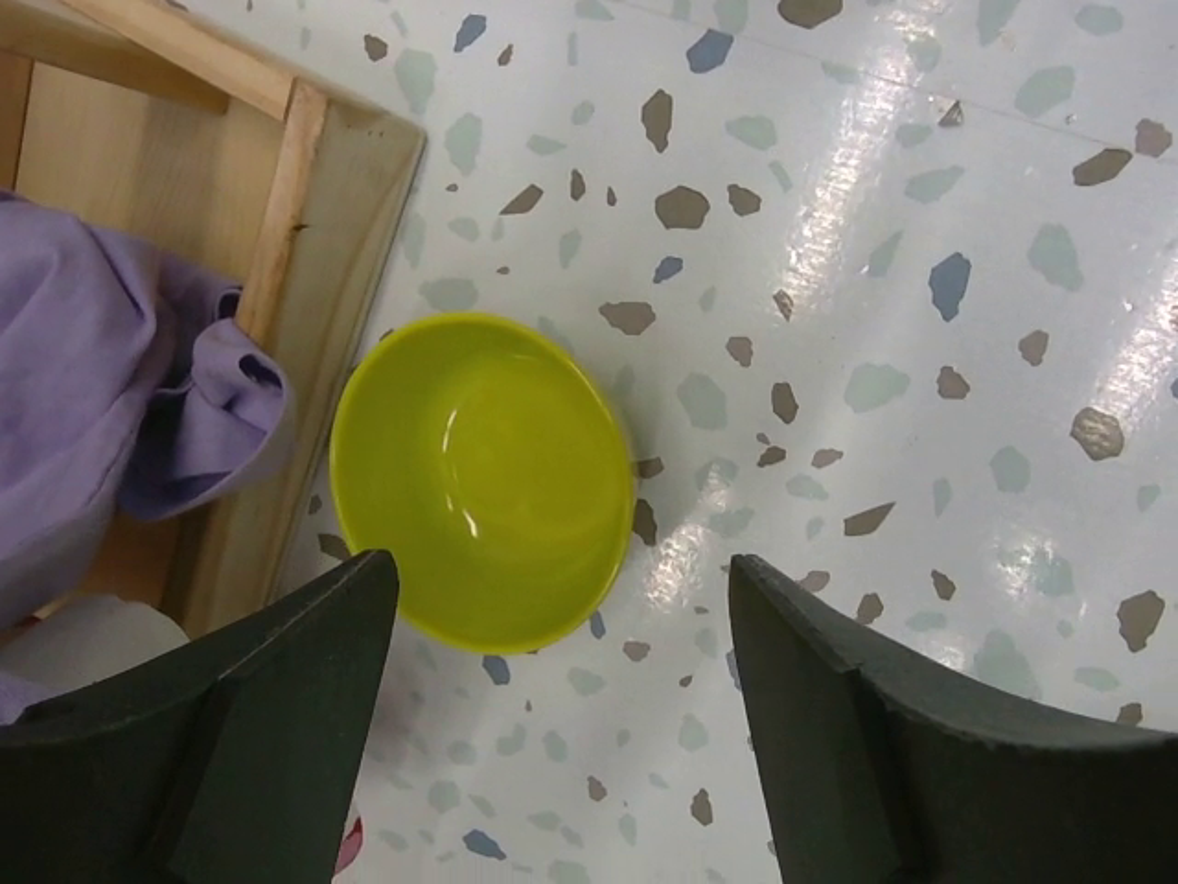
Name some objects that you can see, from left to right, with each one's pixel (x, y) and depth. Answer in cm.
1. purple cloth: [127, 376]; 24.3 cm
2. wooden box: [133, 116]; 32.3 cm
3. yellow-green bowl: [473, 450]; 27.7 cm

